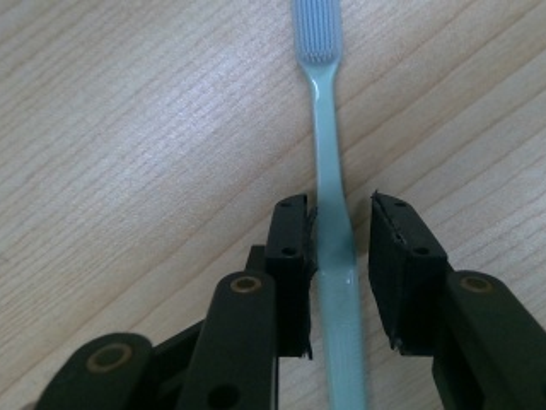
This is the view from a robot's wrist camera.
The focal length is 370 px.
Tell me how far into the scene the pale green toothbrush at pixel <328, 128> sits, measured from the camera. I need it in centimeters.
10.3

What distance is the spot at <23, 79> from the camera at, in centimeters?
11.1

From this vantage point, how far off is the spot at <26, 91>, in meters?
0.112

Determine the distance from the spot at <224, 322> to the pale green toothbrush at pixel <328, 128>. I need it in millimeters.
63

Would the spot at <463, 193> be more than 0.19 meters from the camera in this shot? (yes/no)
No

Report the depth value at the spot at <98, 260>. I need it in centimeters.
12.4

